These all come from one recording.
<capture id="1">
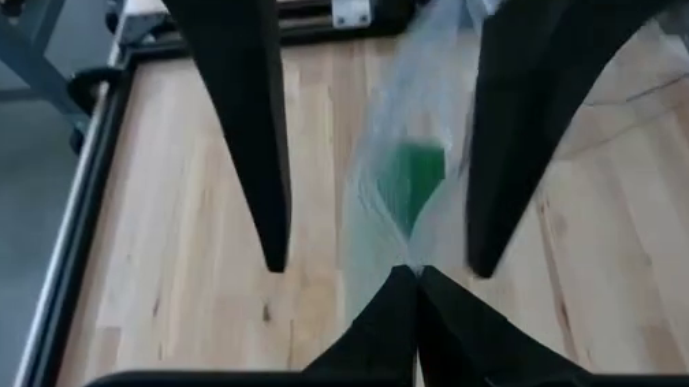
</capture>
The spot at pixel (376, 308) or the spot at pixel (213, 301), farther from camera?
spot at pixel (213, 301)
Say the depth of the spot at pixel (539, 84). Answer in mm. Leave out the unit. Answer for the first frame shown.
91
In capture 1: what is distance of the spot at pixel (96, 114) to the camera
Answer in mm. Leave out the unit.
589
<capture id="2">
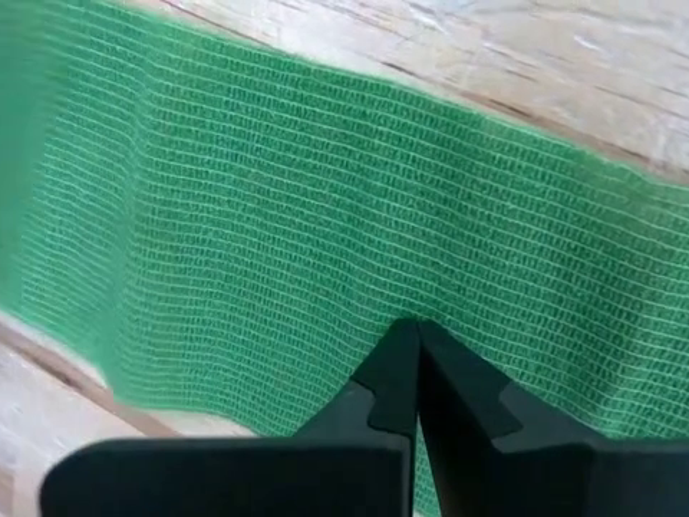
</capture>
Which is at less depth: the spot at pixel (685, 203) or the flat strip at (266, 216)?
spot at pixel (685, 203)
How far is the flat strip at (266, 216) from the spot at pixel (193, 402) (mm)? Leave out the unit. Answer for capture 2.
63
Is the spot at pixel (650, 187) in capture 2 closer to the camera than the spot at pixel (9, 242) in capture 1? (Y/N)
Y
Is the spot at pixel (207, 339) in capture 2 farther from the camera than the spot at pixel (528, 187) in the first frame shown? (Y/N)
Y
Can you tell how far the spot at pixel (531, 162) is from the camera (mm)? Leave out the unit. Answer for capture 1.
97
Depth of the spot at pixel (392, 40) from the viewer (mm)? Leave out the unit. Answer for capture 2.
90
